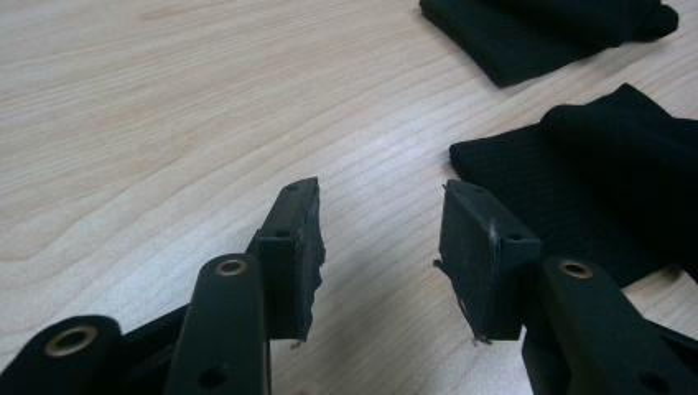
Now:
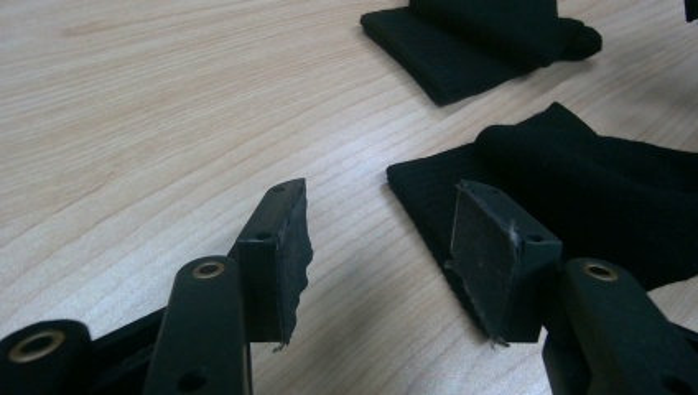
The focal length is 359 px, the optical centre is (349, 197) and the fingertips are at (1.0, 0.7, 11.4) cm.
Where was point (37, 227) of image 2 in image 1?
[125, 192]
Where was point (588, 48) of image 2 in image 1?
[663, 28]
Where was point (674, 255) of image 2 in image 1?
out of view
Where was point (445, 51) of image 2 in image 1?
[507, 32]
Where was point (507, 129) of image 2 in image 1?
[575, 109]
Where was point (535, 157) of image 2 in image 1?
[608, 136]
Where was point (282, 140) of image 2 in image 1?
[345, 118]
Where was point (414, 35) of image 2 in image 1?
[475, 15]
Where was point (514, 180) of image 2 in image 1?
[582, 161]
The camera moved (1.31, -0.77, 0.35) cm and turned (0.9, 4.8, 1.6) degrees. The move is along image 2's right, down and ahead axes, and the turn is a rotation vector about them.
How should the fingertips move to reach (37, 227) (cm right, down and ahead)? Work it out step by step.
In image 1: (125, 192)
Lens distortion: small
With the camera's turn undone = (125, 192) rotated by (-0.9, -4.8, -1.6) degrees = (81, 205)
Parallax in x = 81 - 37 = 44 px
Pixels from centre = 81 - 349 = -268 px
Depth = (focal length × move right - pixels from centre × move ahead) / parallax = (359 × 1.31 - (-268) × 0.35) / 44 = (470.29 - (-93.8)) / 44 = 564.09 / 44 = 12.8 cm
Right of the camera ≈ -11.3 cm
Down from the camera ≈ 1.1 cm
From the fingertips = (right, down, depth) - fingertips = (-11.3, 1.1, 12.8) - (1.0, 0.7, 11.4) = (-12.3, 0.4, 1.4) cm
Between the fingers? no
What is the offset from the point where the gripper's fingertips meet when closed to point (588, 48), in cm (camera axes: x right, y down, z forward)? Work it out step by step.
In image 1: (663, 28)
Lens distortion: small
With the camera's turn undone = (663, 28) rotated by (-0.9, -4.8, -1.6) degrees = (607, 38)
Parallax in x = 607 - 588 = 19 px
Pixels from centre = 607 - 349 = 258 px
Depth = (focal length × move right - pixels from centre × move ahead) / parallax = (359 × 1.31 - 258 × 0.35) / 19 = (470.29 - 90.3) / 19 = 379.99 / 19 = 20.0 cm
Right of the camera ≈ 13.5 cm
Down from the camera ≈ -8.4 cm
From the fingertips = (right, down, depth) - fingertips = (13.5, -8.4, 20.0) - (1.0, 0.7, 11.4) = (12.5, -9.1, 8.6) cm
Between the fingers? no
